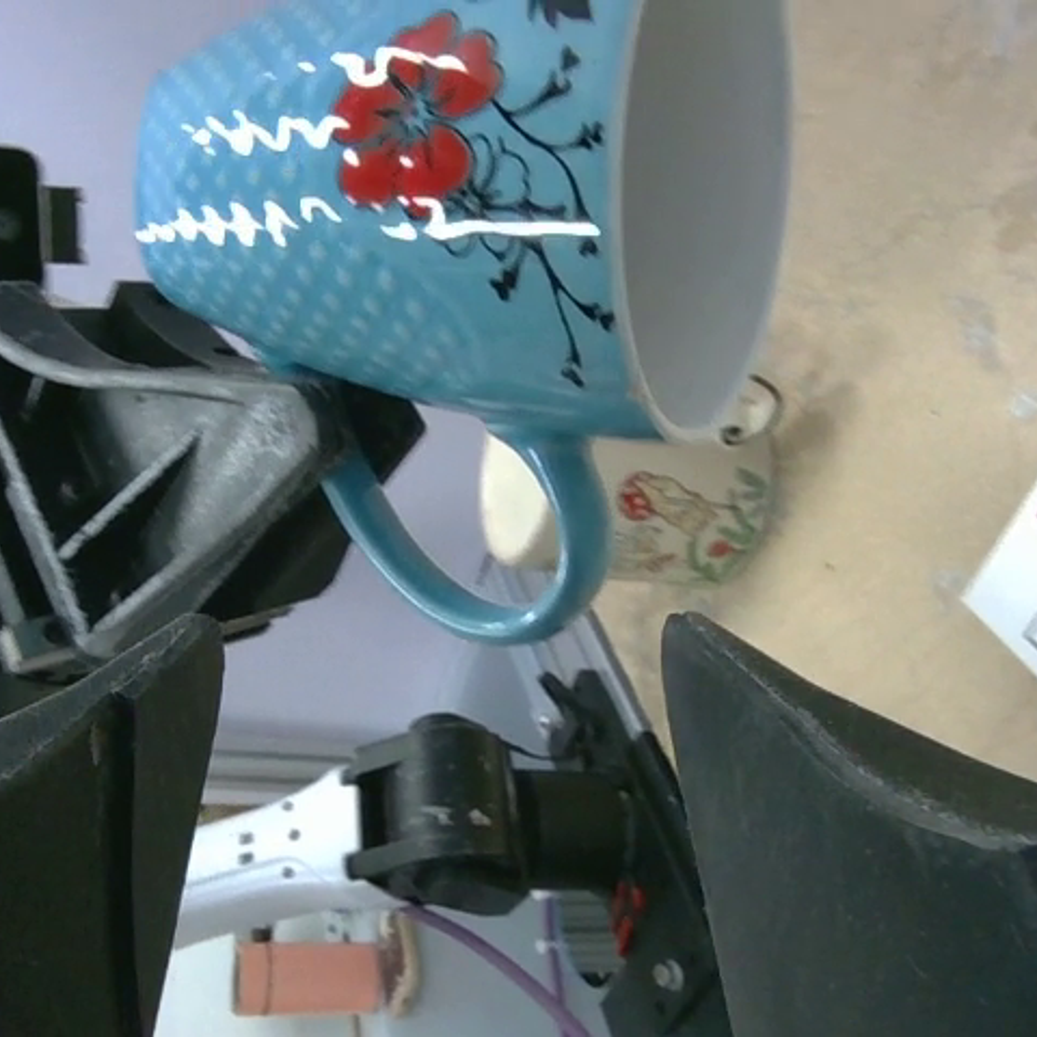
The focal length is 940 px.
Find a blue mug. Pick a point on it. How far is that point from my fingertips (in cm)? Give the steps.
Where the fingertips would meet: pixel (441, 630), depth ≈ 15.0 cm
Blue mug: pixel (463, 184), depth ≈ 12.2 cm
Forward = object depth − fingertip depth = 12.2 − 15.0 = -2.8 cm
Right of the fingertips ≈ 0.3 cm
Down from the fingertips ≈ -6.1 cm
Straight-line distance = √(forward² + right² + down²) = √((-2.8)² + 0.3² + (-6.1)²) = 6.7 cm
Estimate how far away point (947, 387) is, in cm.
34.8
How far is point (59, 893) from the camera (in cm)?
8.7
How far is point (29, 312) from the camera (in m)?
0.23
